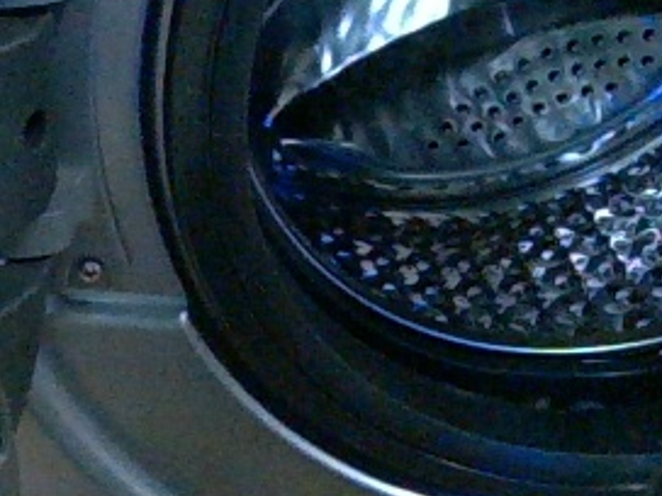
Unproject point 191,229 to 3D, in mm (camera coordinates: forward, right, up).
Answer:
(339, -49, 6)

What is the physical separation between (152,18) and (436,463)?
230 millimetres

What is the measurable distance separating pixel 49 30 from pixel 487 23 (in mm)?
604

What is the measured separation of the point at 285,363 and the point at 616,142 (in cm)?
49.0

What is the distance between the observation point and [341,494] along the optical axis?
16.40 inches

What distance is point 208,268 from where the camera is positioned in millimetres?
349

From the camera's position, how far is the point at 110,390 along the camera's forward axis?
367mm

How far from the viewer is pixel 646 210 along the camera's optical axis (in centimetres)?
72.0

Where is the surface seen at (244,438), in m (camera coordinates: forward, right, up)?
(0.393, -0.035, -0.078)

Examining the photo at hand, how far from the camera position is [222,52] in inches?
12.00

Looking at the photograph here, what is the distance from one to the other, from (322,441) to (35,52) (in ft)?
0.705

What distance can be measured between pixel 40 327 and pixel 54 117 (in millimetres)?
77

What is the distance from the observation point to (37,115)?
27.0 centimetres

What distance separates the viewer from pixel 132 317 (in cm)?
35.4

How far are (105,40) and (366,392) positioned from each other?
183mm

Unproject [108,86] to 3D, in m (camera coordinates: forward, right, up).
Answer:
(0.307, -0.071, 0.052)

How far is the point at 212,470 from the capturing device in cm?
39.8

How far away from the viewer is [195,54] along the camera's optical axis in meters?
0.304
